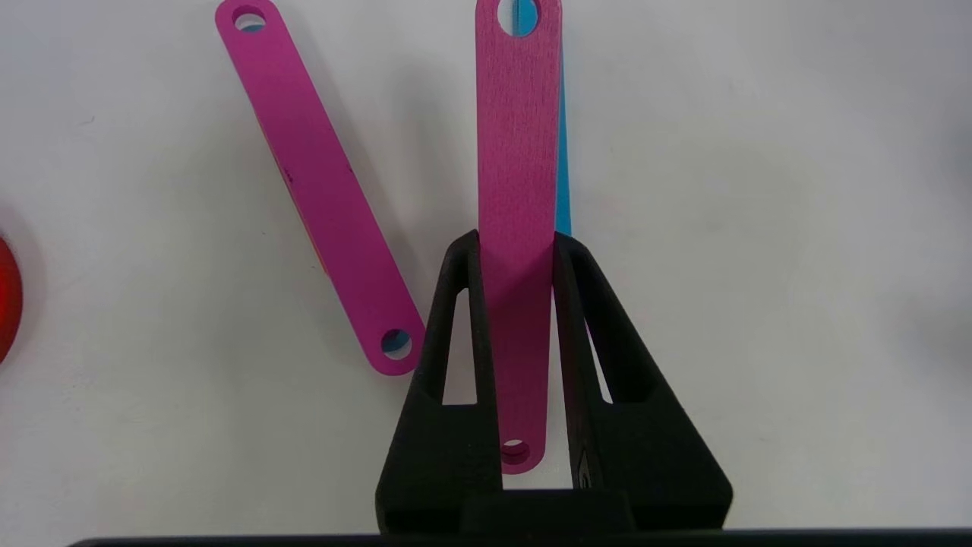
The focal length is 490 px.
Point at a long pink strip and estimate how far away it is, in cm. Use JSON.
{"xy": [519, 153], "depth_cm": 10.5}
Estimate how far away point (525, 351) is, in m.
0.122
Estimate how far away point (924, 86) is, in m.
0.253
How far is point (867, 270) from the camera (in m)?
0.218
